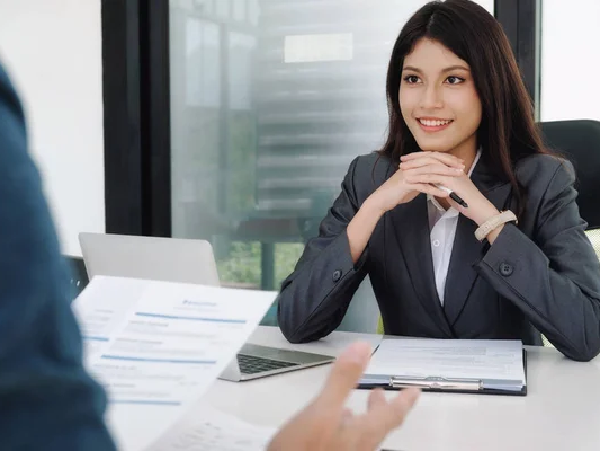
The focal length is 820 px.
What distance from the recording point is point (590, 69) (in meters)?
2.67

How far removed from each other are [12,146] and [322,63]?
110 inches

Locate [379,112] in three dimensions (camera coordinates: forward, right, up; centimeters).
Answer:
(300, 29, 41)

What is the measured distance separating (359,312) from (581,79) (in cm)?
110

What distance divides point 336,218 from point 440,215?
0.25 meters

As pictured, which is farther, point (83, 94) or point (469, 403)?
point (83, 94)

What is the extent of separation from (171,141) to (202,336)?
8.57ft

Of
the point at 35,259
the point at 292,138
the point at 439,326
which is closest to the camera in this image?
the point at 35,259

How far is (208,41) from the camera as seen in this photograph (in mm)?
3250

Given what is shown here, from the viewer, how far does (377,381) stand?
4.30 feet

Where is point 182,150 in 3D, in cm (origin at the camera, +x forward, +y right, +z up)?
(332, -47, 30)

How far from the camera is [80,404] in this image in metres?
0.34

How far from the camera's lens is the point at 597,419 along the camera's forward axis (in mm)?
1167

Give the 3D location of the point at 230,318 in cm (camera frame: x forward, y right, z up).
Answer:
(81, -7, -9)

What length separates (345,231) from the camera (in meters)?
1.82

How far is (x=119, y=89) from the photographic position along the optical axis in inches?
126

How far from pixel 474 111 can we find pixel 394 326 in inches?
21.0

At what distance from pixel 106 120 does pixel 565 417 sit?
96.6 inches

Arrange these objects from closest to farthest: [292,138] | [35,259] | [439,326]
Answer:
[35,259]
[439,326]
[292,138]

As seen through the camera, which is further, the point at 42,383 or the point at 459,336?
the point at 459,336

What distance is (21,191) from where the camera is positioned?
0.31 metres

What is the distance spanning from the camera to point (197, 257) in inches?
54.6

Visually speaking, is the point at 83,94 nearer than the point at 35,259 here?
No
